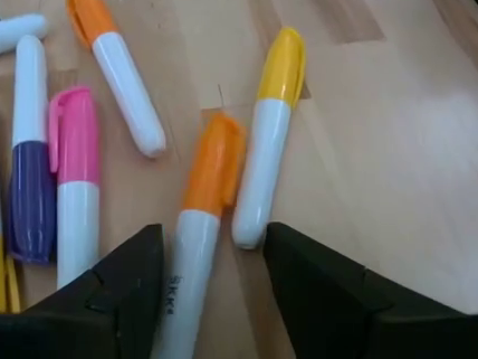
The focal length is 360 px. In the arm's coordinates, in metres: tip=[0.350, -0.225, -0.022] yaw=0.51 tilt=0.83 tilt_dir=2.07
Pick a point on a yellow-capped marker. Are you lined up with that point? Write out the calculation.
Yellow-capped marker: pixel (284, 73)
Going straight down, the gripper lands at: (218, 242)
Error right in the picture ~ 0.020 m
Error up in the picture ~ 0.045 m
Picture right, in the arm's axes = (cos(yaw), sin(yaw)) = (cos(0.51), sin(0.51)) = (0.873, 0.488)
Picture up, in the arm's axes = (-sin(yaw), cos(yaw)) = (-0.488, 0.873)
Move = error right * picture right + error up * picture up = 0.020 * (0.873, 0.488) + 0.045 * (-0.488, 0.873) = (-0.005, 0.049) m
Target = tip + move = (0.350, -0.225) + (-0.005, 0.049) = (0.345, -0.176) m
Distance to move = sqrt((-0.005)**2 + 0.049**2) = 0.049 m
Lined up (within 0.02 m)? 0.049 >= 0.02, so no
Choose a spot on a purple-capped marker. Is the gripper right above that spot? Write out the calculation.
Purple-capped marker: pixel (32, 186)
Going straight down, the gripper lands at: (218, 242)
Error right in the picture ~ -0.049 m
Error up in the picture ~ 0.008 m
Picture right, in the arm's axes = (cos(yaw), sin(yaw)) = (cos(0.51), sin(0.51)) = (0.873, 0.488)
Picture up, in the arm's axes = (-sin(yaw), cos(yaw)) = (-0.488, 0.873)
Move = error right * picture right + error up * picture up = -0.049 * (0.873, 0.488) + 0.008 * (-0.488, 0.873) = (-0.047, -0.017) m
Target = tip + move = (0.350, -0.225) + (-0.047, -0.017) = (0.303, -0.242) m
Distance to move = sqrt((-0.047)**2 + (-0.017)**2) = 0.050 m
Lined up (within 0.02 m)? 0.050 >= 0.02, so no
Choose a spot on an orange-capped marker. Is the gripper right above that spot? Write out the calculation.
Orange-capped marker: pixel (221, 145)
Going straight down, the gripper lands at: (218, 242)
Error right in the picture ~ 0.000 m
Error up in the picture ~ 0.021 m
Picture right, in the arm's axes = (cos(yaw), sin(yaw)) = (cos(0.51), sin(0.51)) = (0.873, 0.488)
Picture up, in the arm's axes = (-sin(yaw), cos(yaw)) = (-0.488, 0.873)
Move = error right * picture right + error up * picture up = 0.000 * (0.873, 0.488) + 0.021 * (-0.488, 0.873) = (-0.010, 0.018) m
Target = tip + move = (0.350, -0.225) + (-0.010, 0.018) = (0.340, -0.207) m
Distance to move = sqrt((-0.010)**2 + 0.018**2) = 0.021 m
Lined up (within 0.02 m)? 0.021 >= 0.02, so no
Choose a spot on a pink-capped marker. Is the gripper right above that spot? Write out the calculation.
Pink-capped marker: pixel (73, 110)
Going straight down, the gripper lands at: (218, 242)
Error right in the picture ~ -0.042 m
Error up in the picture ~ 0.033 m
Picture right, in the arm's axes = (cos(yaw), sin(yaw)) = (cos(0.51), sin(0.51)) = (0.873, 0.488)
Picture up, in the arm's axes = (-sin(yaw), cos(yaw)) = (-0.488, 0.873)
Move = error right * picture right + error up * picture up = -0.042 * (0.873, 0.488) + 0.033 * (-0.488, 0.873) = (-0.053, 0.008) m
Target = tip + move = (0.350, -0.225) + (-0.053, 0.008) = (0.297, -0.217) m
Distance to move = sqrt((-0.053)**2 + 0.008**2) = 0.054 m
Lined up (within 0.02 m)? 0.054 >= 0.02, so no
